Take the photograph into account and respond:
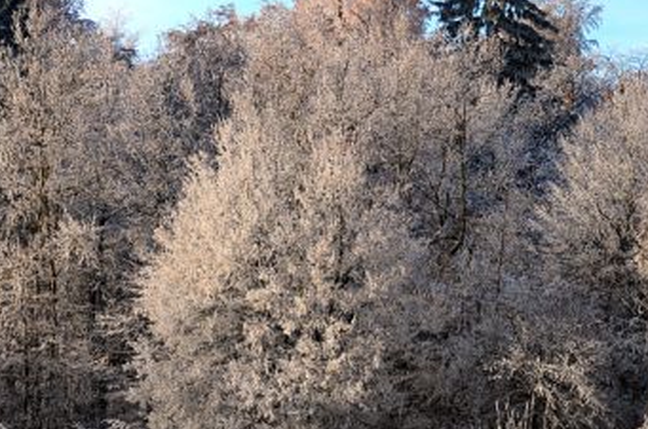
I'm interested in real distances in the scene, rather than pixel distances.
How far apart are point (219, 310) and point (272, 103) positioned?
29.3ft

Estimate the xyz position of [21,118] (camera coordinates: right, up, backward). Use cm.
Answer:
(-794, 253, -2451)

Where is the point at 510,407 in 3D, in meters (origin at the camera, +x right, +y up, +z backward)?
(3.96, -4.14, -20.86)

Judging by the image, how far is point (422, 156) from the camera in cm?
2769

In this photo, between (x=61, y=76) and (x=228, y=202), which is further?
(x=61, y=76)

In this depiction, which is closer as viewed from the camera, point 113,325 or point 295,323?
point 295,323

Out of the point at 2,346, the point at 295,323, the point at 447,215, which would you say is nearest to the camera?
the point at 295,323

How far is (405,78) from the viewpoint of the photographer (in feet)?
93.9

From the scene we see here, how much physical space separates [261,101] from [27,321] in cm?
969

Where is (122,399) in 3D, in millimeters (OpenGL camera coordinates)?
(-4981, -4593, -23204)

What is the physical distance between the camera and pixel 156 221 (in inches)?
1006

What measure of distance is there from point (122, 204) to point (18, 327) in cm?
463

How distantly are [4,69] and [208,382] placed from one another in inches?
450

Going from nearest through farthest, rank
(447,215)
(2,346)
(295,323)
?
(295,323) < (2,346) < (447,215)

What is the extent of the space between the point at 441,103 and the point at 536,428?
10670 mm

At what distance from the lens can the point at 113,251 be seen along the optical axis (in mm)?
24855

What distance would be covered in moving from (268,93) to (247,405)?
39.7ft

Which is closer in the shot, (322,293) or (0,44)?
(322,293)

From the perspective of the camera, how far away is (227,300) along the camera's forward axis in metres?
19.6

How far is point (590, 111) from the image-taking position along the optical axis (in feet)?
106

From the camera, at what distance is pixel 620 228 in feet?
77.8

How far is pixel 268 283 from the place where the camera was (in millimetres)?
19525

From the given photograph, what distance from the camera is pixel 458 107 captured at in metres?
28.3
